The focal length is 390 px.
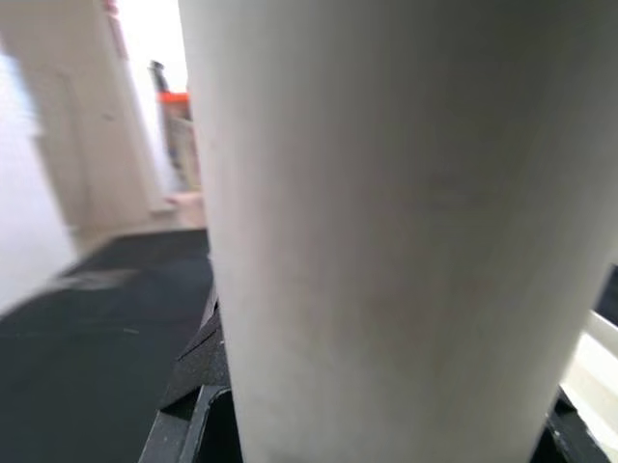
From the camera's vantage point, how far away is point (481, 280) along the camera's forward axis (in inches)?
1.91

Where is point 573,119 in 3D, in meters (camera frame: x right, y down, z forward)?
(0.029, -0.012, 0.043)

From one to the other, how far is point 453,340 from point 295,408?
26mm

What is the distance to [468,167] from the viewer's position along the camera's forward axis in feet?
0.143

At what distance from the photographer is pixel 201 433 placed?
0.059 metres

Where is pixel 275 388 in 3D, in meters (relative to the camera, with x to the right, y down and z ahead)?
(-0.005, 0.025, 0.060)

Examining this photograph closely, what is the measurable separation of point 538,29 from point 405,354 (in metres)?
0.041

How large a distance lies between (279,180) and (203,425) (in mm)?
40

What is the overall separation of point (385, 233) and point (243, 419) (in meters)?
0.040

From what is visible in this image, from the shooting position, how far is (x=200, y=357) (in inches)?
2.81

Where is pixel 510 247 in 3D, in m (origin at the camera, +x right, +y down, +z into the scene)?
(0.024, 0.003, 0.047)

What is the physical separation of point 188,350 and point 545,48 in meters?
0.072

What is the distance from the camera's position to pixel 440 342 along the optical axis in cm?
5.2

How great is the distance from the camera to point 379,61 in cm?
4.1

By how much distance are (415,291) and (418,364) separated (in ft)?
0.037

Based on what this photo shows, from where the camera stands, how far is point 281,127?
0.151 feet

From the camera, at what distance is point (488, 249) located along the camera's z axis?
0.047m

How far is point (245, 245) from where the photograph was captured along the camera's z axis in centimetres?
5.4
